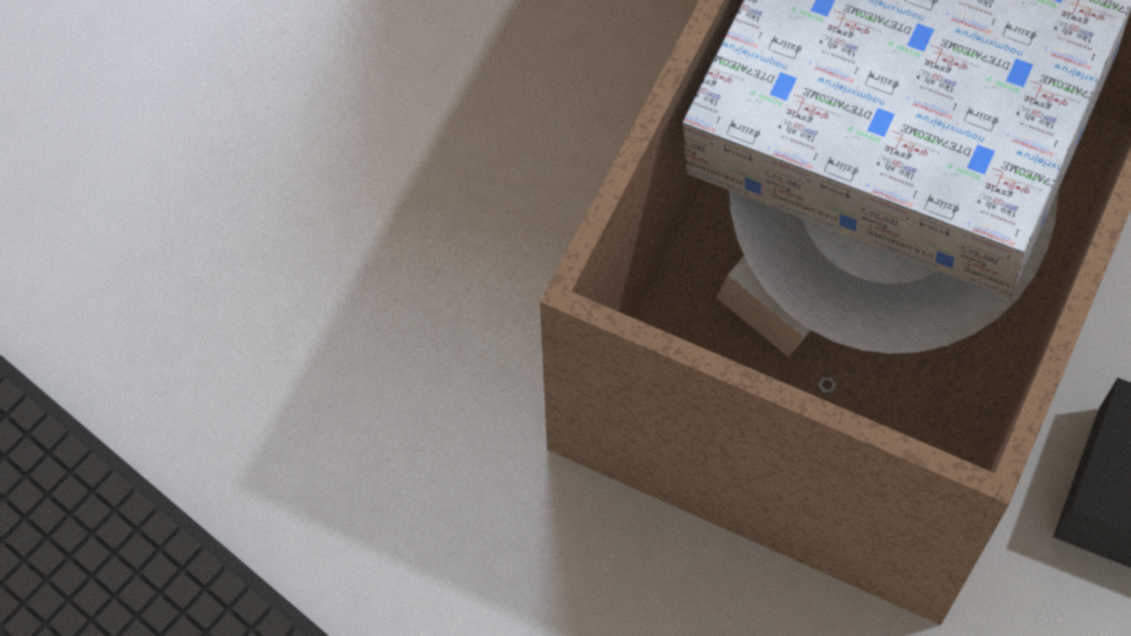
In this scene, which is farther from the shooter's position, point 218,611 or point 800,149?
point 218,611

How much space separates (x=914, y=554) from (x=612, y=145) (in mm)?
365

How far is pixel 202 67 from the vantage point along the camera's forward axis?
55.38 inches

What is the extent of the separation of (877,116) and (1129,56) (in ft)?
0.866

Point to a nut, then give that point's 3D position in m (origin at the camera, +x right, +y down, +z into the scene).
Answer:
(830,382), at (0.165, 0.040, 1.304)

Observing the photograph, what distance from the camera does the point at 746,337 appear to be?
1.319m

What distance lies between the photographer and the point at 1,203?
4.482 feet

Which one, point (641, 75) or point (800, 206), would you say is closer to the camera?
point (800, 206)

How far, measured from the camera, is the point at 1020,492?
1.279 meters

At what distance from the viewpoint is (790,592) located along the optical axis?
1255 millimetres

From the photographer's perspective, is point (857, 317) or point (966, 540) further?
point (857, 317)

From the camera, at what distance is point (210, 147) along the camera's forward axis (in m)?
1.382

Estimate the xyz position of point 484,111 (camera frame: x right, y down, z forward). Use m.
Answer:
(-0.054, -0.137, 1.391)

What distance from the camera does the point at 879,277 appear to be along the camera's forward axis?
1230 millimetres

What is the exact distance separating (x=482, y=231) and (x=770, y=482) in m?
0.291

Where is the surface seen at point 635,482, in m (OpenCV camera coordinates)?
(0.043, 0.100, 1.271)

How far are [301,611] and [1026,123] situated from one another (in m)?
0.509

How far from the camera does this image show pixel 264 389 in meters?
1.311
